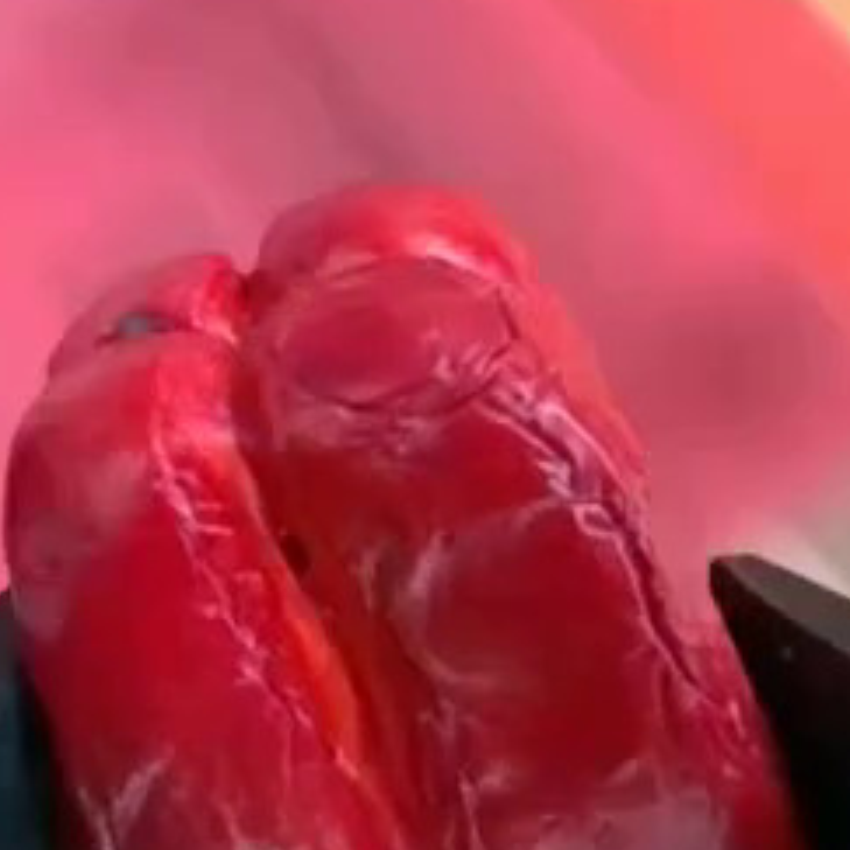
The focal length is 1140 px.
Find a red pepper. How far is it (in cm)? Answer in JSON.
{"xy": [428, 799], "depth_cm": 7.4}
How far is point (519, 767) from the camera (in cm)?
7.3
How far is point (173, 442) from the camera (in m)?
0.077
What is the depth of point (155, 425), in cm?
7.7
